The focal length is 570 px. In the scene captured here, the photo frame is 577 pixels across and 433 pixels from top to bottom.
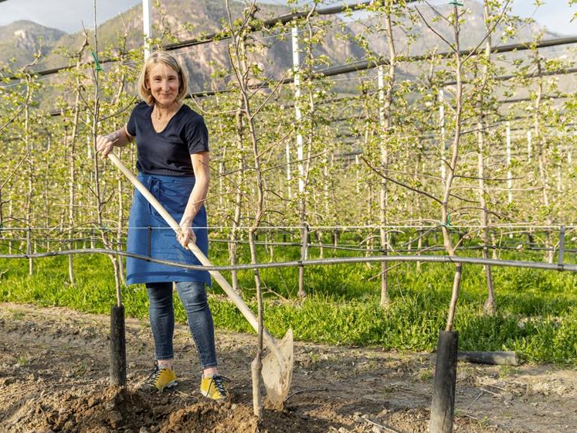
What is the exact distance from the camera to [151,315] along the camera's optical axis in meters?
2.92

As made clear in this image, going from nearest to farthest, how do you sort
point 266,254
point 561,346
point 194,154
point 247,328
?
point 194,154 < point 561,346 < point 247,328 < point 266,254

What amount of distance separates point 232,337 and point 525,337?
2131mm

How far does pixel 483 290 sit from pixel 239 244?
3.24 m

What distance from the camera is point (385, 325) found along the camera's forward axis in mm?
4317

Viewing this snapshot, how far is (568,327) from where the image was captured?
4028mm

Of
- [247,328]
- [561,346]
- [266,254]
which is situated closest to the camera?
[561,346]

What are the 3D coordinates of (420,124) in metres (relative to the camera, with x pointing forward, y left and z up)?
(7.00, -1.59, 1.10)

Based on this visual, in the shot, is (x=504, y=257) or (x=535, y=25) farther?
(x=504, y=257)

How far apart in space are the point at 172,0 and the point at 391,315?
12069 mm

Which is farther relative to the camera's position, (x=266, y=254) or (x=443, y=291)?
(x=266, y=254)

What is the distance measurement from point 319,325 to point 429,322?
813 millimetres

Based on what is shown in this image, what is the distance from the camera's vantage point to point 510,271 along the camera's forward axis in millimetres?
6644

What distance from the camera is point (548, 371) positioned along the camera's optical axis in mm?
3653

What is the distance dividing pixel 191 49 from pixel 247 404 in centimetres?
473

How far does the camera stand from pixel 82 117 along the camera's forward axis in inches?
271

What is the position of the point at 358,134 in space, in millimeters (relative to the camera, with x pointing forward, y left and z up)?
(5078, -609, 724)

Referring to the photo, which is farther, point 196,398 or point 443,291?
point 443,291

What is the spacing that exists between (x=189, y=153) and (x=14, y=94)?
11.8 feet

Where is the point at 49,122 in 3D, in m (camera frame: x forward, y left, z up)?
(8.87, 3.78, 1.49)

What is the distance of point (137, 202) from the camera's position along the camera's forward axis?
283cm

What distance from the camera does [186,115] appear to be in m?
2.69

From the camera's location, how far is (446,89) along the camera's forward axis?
14.2 ft
